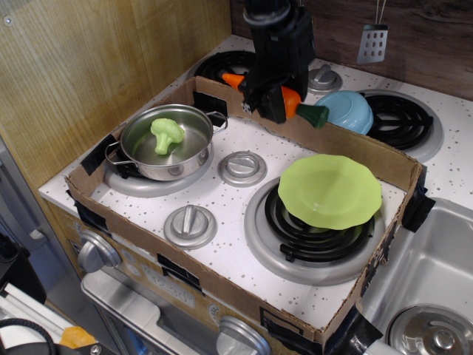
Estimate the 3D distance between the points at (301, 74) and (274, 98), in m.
0.04
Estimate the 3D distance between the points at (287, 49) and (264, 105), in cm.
7.5
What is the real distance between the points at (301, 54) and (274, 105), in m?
0.06
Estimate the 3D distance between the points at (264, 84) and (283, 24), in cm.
6.1
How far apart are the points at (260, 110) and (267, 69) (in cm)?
5.4
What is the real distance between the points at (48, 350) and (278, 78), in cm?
29.1
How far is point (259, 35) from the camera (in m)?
0.38
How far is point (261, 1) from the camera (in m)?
0.36
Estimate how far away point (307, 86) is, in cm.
44.9
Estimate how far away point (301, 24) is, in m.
0.36
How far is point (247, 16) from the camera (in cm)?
37.3
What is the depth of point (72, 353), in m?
0.26
